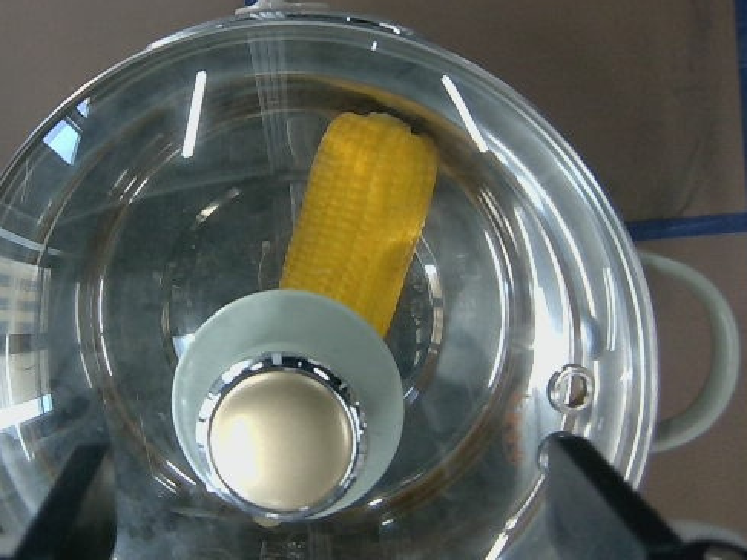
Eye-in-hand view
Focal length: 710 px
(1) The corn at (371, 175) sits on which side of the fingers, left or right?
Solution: Right.
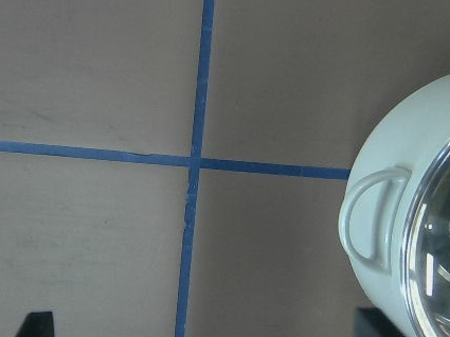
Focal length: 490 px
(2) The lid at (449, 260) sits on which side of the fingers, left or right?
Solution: Right.
